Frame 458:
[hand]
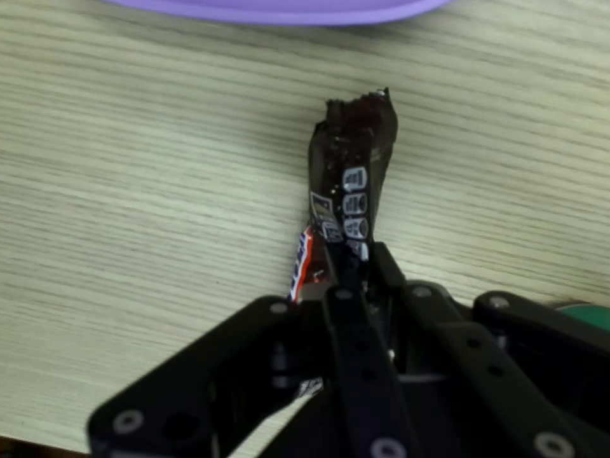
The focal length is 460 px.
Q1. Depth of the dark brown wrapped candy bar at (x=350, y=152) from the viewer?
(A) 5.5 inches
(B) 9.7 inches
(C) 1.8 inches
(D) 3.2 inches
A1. A

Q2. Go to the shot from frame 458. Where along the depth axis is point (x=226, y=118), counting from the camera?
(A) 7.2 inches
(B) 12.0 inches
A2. A

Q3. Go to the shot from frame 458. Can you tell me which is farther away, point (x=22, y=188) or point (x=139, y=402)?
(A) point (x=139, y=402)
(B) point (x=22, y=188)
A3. B

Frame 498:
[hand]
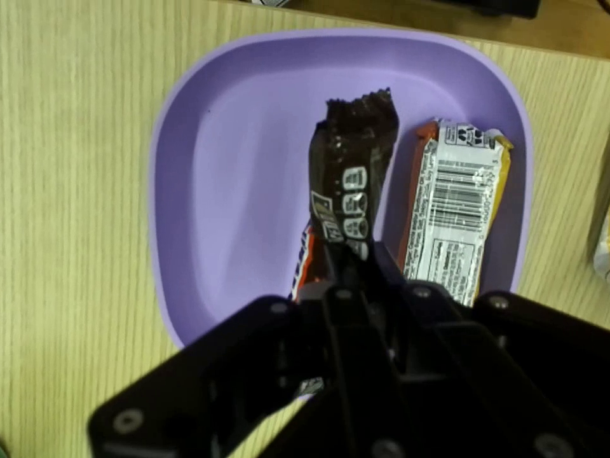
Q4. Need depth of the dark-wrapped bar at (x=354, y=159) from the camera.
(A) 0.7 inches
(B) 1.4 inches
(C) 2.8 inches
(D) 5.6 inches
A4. D

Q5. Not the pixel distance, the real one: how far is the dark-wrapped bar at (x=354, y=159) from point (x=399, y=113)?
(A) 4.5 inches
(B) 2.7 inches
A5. A

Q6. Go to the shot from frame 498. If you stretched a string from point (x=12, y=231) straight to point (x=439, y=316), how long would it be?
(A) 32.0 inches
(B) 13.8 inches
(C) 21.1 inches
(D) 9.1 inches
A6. D

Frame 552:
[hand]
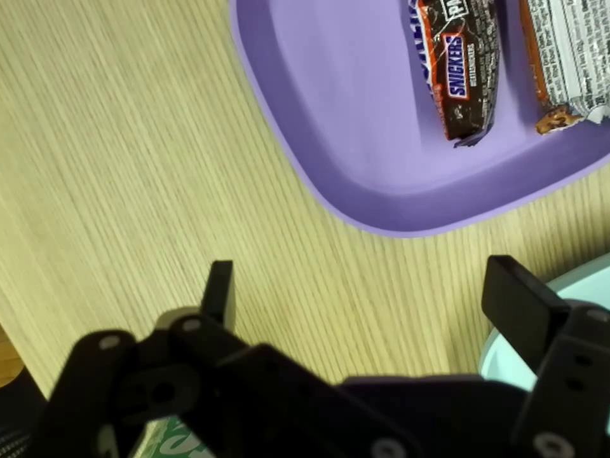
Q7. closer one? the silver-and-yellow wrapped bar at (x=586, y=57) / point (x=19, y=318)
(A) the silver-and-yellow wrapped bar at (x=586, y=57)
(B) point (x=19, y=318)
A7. A

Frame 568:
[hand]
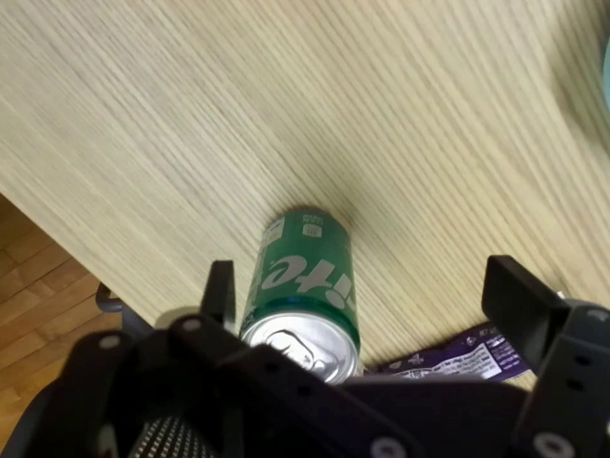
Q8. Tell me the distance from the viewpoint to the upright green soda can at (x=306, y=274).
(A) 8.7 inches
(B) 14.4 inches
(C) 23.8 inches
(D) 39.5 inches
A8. A

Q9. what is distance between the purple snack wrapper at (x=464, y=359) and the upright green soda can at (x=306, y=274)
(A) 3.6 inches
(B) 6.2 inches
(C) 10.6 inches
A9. B

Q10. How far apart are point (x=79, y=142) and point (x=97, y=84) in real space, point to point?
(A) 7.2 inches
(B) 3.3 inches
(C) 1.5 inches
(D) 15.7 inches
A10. C

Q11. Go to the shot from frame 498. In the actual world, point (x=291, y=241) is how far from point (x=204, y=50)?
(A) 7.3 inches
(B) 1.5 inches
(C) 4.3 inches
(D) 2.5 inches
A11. C

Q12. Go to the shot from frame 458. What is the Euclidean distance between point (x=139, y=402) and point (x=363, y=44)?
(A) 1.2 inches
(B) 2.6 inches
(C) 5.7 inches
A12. C

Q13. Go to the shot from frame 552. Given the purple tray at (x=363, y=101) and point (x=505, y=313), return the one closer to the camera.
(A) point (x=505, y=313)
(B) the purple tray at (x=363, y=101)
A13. A

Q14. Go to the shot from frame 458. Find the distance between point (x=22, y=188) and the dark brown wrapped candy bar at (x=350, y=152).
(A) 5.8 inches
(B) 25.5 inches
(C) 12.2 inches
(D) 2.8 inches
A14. A

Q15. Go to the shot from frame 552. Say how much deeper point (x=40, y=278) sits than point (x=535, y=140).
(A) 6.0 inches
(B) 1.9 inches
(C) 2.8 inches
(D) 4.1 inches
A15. B

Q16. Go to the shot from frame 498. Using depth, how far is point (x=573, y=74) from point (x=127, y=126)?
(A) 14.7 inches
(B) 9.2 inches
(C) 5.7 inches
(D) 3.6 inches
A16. B

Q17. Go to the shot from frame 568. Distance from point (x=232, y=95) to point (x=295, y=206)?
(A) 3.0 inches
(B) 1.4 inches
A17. A

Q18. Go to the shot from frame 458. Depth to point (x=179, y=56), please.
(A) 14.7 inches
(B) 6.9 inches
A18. B

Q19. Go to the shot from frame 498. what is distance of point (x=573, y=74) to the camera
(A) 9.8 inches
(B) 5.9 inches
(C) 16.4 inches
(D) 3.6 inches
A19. A

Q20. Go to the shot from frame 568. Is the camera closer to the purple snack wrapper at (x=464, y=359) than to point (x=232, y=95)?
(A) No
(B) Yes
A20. A

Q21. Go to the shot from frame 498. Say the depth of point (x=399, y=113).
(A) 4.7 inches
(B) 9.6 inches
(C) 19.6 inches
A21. B

